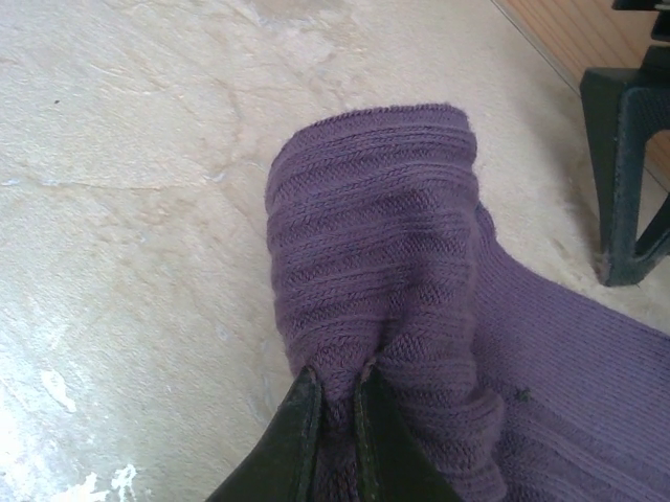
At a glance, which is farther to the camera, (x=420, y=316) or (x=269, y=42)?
(x=269, y=42)

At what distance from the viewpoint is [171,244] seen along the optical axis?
122mm

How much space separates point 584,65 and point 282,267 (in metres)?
0.17

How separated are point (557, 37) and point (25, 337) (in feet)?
0.75

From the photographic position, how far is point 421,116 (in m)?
0.09

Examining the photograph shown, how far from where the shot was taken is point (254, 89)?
0.15 metres

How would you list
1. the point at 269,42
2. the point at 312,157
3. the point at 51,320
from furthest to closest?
the point at 269,42 → the point at 51,320 → the point at 312,157

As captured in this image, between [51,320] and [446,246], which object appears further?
[51,320]

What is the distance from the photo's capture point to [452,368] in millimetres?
84

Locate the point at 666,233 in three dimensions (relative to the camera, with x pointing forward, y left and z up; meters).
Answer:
(0.142, -0.116, 0.005)

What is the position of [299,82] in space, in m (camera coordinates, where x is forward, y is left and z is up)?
(0.154, 0.012, 0.062)

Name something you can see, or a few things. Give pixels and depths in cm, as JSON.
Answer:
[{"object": "socks", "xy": [377, 241], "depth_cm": 8.8}]

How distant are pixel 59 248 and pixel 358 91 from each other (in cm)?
11.5

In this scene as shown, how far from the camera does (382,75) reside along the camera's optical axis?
0.541 ft

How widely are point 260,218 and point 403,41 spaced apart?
10.4cm

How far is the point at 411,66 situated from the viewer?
0.17 metres

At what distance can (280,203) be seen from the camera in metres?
0.09

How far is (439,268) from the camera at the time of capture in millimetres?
87
